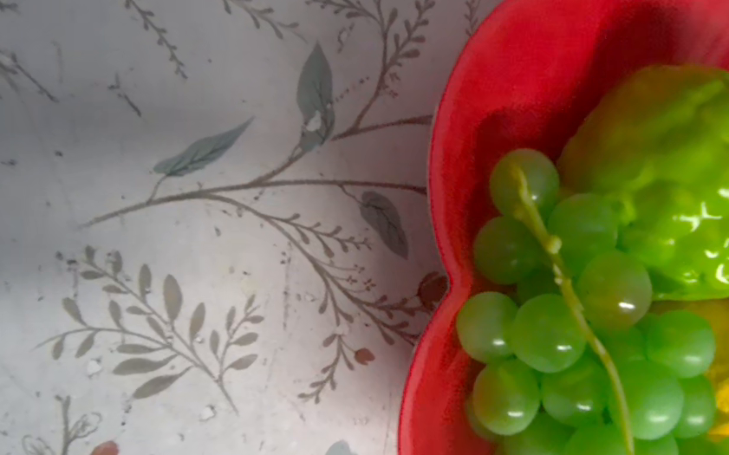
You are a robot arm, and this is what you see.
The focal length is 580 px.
Operator: How far into the scene is point (667,301), counting from the camera?
[A] 8.6 cm
[B] 2.2 cm
[C] 17.0 cm
[D] 4.3 cm
Robot: [C] 17.0 cm
Operator: What's the front-to-back distance from point (547,3) to point (388,3), relative to the camera?
[A] 4.2 cm
[B] 2.8 cm
Robot: [A] 4.2 cm
Operator: Point (683,139) or point (323,176): which one is farther away from the camera?
[A] point (683,139)
[B] point (323,176)
Robot: [B] point (323,176)
Operator: Depth reading at point (142,96)?
[A] 7.8 cm
[B] 16.9 cm
Robot: [B] 16.9 cm
Operator: Could you estimate how far point (268,3) is from the camera?
[A] 17.9 cm
[B] 8.7 cm
Robot: [A] 17.9 cm
Operator: Work out how far point (683,139) is from point (323,176).
[A] 32.1 cm
[B] 10.3 cm
[C] 18.1 cm
Robot: [B] 10.3 cm
